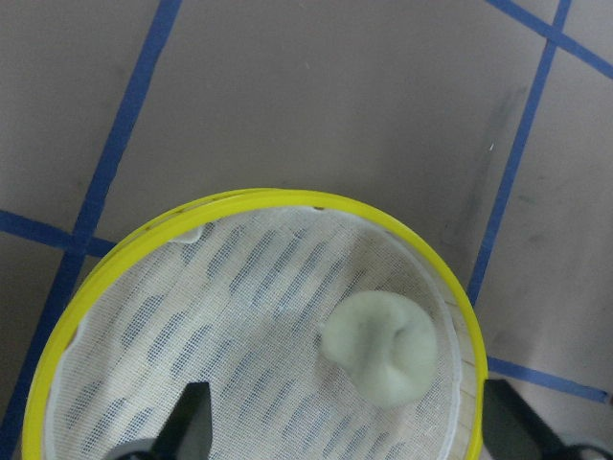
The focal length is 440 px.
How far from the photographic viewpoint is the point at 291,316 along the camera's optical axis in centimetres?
24.2

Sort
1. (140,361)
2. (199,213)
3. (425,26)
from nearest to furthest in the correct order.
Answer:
1. (199,213)
2. (140,361)
3. (425,26)

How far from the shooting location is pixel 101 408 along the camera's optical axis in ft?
0.69

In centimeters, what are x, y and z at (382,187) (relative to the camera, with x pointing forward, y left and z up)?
(28.2, -4.6, 2.7)

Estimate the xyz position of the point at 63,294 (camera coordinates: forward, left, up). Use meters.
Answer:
(0.229, 0.128, -0.034)

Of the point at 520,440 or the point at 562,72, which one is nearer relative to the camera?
the point at 520,440

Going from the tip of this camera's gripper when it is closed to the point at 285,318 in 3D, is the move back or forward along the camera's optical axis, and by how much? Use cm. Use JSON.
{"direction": "forward", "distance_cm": 8.1}

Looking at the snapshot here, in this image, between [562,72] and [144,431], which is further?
[562,72]

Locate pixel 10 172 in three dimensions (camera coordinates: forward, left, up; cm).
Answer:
(21.9, 14.9, 2.8)

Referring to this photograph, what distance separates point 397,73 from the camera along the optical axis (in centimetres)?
28.1

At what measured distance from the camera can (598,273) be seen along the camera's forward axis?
34.3 centimetres

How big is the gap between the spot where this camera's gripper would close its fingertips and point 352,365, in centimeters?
9.7

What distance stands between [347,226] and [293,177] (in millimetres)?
48

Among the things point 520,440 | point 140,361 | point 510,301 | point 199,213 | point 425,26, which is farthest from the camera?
point 510,301

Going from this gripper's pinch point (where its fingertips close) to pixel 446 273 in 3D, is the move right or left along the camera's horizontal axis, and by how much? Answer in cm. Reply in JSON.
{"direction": "right", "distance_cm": 6.0}

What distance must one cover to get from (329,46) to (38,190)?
17.9 centimetres

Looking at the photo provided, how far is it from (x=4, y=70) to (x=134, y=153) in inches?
2.79

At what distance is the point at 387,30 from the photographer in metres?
0.28

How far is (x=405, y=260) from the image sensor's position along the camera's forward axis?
0.25 metres

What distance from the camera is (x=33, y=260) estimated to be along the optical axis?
0.734 feet

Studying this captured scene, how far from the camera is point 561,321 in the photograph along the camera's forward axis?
1.095ft

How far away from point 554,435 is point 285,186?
18.6cm

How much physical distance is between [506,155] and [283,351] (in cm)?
20.4

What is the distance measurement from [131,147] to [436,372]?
21.4cm

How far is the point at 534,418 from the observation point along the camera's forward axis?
11.9 cm

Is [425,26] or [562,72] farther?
[562,72]

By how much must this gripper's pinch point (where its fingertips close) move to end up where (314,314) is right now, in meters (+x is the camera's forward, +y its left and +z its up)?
(0.086, 0.010, 0.011)
